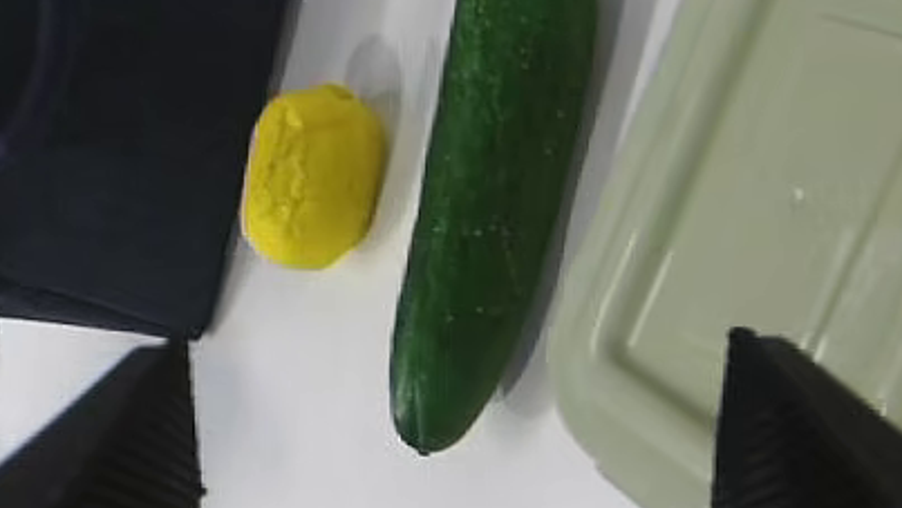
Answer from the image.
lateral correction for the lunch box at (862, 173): right
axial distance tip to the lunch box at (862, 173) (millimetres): 82
